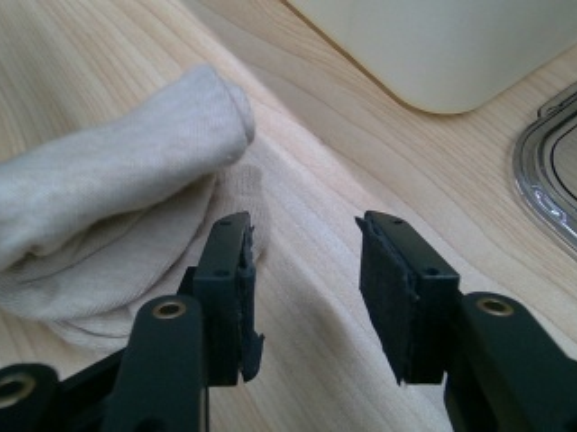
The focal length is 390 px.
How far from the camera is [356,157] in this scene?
0.502ft

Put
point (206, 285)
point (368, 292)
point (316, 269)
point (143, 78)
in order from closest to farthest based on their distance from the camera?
point (206, 285)
point (368, 292)
point (316, 269)
point (143, 78)

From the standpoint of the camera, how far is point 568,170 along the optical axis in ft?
0.49

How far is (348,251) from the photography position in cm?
13.4

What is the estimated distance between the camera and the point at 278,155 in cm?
15.1

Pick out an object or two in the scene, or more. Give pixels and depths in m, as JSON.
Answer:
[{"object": "sock", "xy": [73, 197], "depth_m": 0.096}]

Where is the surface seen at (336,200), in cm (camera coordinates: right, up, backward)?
(1.7, 0.6, -14.4)

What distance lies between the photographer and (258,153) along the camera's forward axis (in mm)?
151

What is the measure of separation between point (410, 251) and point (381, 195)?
7.1 centimetres

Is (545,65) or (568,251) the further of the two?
(545,65)

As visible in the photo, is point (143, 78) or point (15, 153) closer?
point (15, 153)

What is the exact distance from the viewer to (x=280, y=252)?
133mm

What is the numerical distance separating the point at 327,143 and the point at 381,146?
0.070 ft

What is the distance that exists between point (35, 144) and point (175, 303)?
0.12 metres

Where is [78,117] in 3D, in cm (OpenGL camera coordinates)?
(-8.4, 4.0, -15.4)

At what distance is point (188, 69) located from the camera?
0.17 meters

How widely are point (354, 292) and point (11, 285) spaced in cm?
10.5

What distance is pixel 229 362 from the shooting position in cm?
7.2
